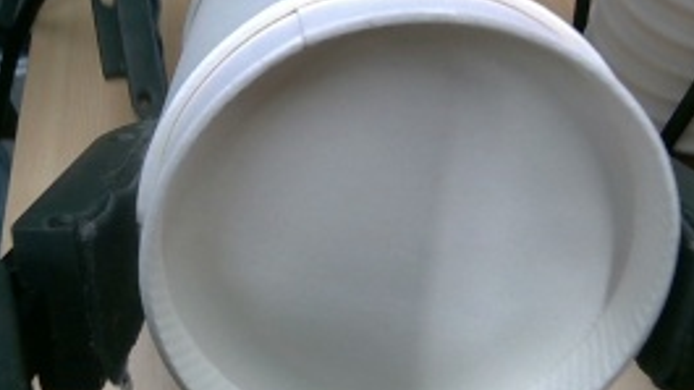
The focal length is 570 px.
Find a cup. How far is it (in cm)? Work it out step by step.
Pixel: (404, 205)
Edge pixels: (142, 168), (671, 168)
Size in the image = 671 - 142 = 529 px
Actual size ≈ 6.1 cm
Distance from the camera = focal length · actual size / size in the image = 570 · 6.1 / 529 = 6.6 cm
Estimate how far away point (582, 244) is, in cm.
7.1
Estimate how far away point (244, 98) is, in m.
0.062
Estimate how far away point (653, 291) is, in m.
0.071
